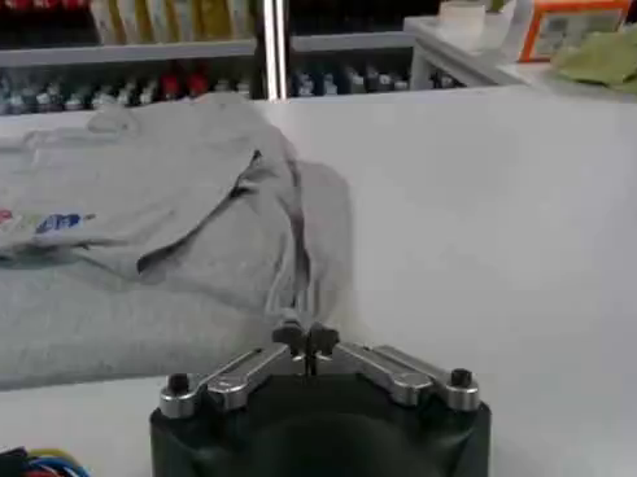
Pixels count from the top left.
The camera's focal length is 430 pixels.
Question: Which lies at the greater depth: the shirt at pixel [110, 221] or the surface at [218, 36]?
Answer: the surface at [218, 36]

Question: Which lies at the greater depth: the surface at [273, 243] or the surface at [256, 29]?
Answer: the surface at [256, 29]

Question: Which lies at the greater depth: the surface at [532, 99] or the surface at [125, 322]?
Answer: the surface at [532, 99]

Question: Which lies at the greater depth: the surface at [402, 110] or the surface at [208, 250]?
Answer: the surface at [402, 110]

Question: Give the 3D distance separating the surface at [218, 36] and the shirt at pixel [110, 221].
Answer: 103.6 centimeters

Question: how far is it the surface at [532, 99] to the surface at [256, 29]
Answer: 85.2 centimeters

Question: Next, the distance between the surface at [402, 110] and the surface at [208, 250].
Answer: 33.5 centimeters

